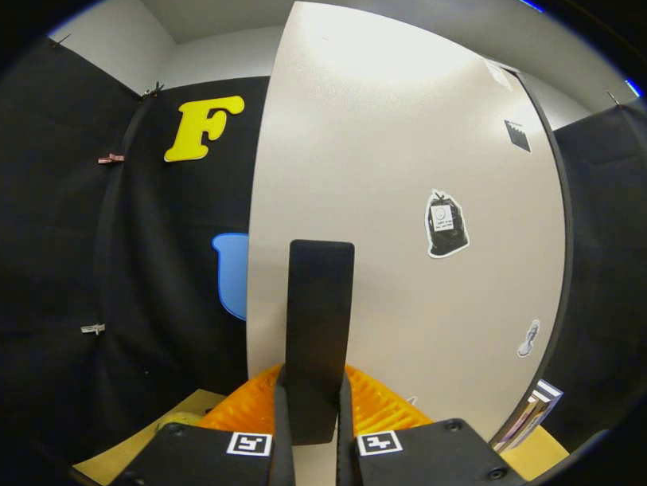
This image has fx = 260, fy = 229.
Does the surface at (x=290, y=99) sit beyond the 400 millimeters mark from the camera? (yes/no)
No.
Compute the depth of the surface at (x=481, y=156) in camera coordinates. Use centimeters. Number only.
16.2
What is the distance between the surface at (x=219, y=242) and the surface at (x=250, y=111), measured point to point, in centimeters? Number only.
52.4
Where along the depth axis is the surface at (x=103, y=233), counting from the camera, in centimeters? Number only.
65.7
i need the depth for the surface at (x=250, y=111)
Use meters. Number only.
0.756
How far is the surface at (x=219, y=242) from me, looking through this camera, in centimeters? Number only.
68.6
